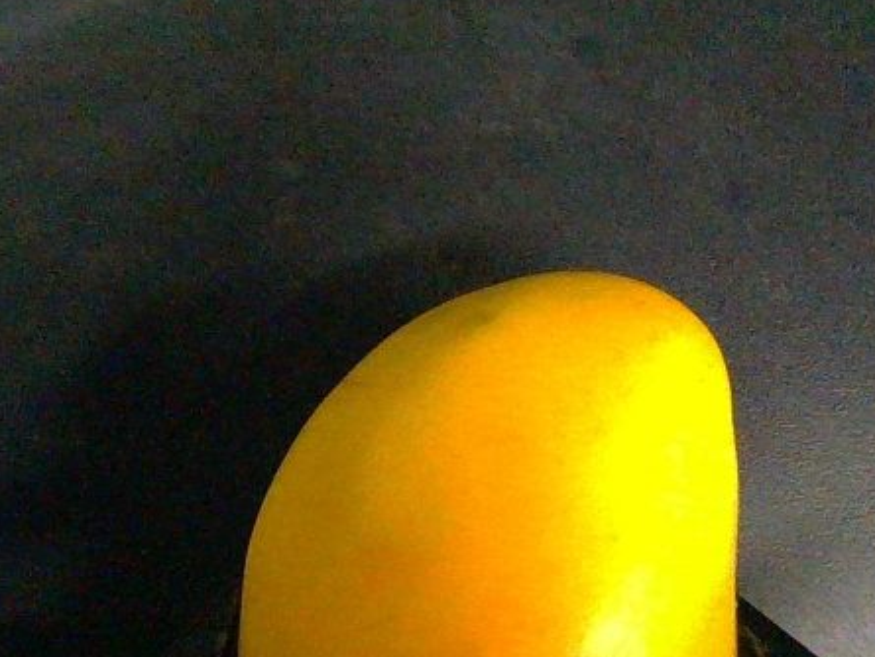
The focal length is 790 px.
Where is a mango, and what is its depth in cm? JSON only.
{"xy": [492, 598], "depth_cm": 6.7}
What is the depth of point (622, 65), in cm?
14.3
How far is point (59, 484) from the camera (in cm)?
13.8
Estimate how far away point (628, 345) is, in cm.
7.7
